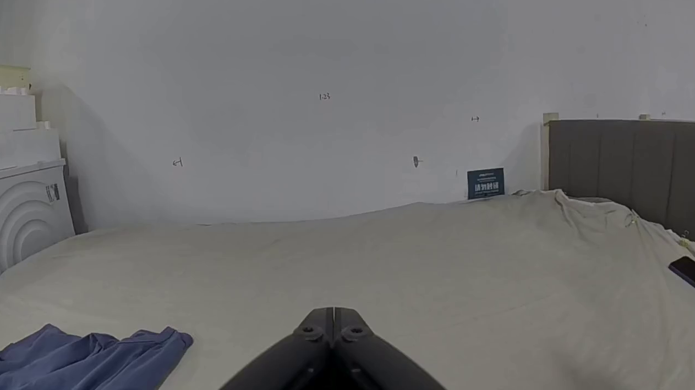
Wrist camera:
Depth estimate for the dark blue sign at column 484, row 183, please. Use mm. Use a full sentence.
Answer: The dark blue sign at column 484, row 183 lies at roughly 1214 millimetres from the camera.
